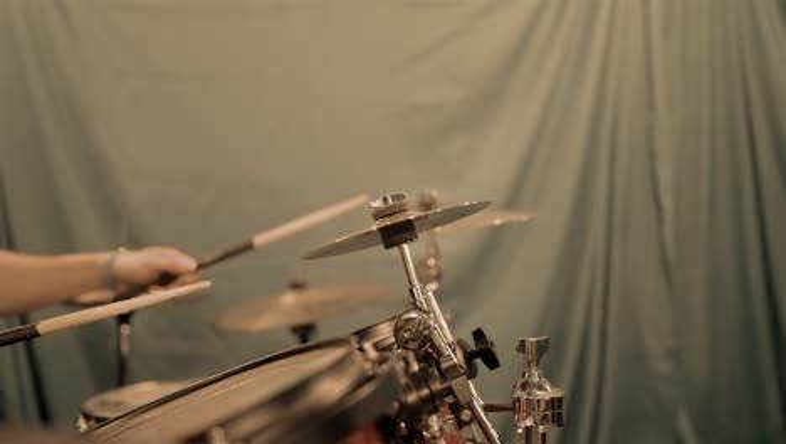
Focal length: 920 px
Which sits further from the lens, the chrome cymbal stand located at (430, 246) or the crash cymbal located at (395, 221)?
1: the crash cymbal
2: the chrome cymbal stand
2
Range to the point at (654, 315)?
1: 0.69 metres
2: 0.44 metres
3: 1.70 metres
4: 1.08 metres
3
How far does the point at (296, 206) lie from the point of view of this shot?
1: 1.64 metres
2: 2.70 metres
1
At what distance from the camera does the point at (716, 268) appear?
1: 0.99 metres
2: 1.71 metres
2
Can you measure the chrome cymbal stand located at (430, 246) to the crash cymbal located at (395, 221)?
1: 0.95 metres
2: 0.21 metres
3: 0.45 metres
3
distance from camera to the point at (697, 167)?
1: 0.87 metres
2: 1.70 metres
2
